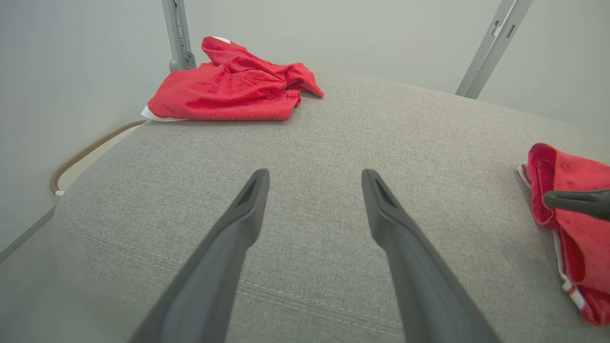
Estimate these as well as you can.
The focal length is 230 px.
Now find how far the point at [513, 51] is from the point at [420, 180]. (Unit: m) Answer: 0.73 m
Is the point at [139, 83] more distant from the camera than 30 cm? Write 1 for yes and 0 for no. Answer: 1
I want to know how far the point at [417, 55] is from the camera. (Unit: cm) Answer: 72 cm
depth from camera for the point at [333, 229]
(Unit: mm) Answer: 204 mm
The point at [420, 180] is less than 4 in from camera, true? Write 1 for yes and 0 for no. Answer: 0
